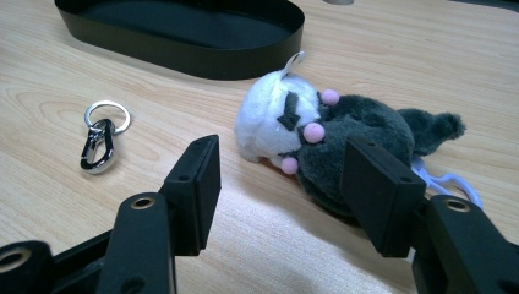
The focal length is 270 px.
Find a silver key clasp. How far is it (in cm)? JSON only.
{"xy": [98, 143], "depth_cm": 18.0}
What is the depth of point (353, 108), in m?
0.138
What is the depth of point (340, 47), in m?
0.295
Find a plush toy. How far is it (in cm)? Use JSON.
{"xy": [356, 123], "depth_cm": 13.4}
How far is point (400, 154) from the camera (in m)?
0.132
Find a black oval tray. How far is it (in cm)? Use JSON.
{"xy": [202, 63], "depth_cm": 23.4}
